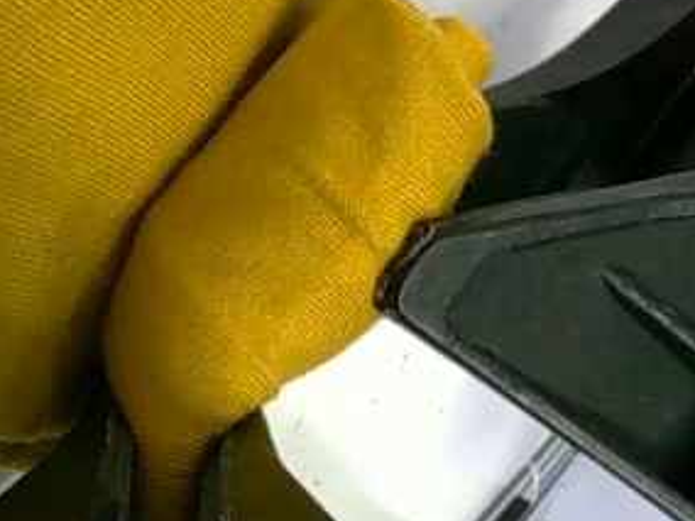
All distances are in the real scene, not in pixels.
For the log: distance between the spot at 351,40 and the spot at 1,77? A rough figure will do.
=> 5 cm
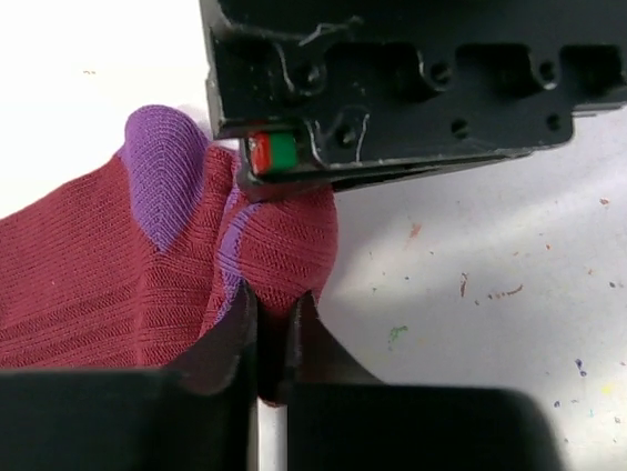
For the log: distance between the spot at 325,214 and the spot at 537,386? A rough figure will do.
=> 10 cm
